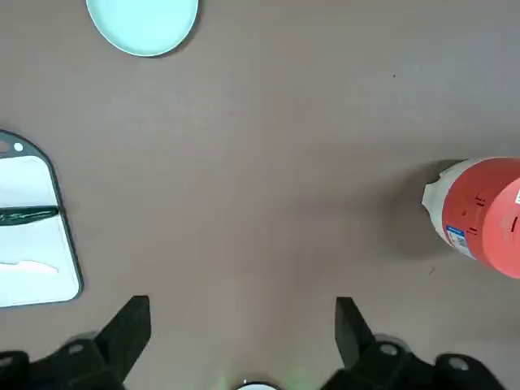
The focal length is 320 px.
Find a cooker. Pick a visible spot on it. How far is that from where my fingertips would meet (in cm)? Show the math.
Where the fingertips would meet: pixel (244, 301), depth ≈ 15.6 cm
Cooker: pixel (481, 214), depth ≈ 45.0 cm
Forward = object depth − fingertip depth = 45.0 − 15.6 = 29.4 cm
Right of the fingertips ≈ 32.5 cm
Down from the fingertips ≈ -3.0 cm
Distance = √(forward² + right² + down²) = √(29.4² + 32.5² + (-3.0)²) = 43.9 cm
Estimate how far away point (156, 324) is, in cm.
68.2
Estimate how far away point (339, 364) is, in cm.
70.6
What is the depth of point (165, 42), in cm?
54.7
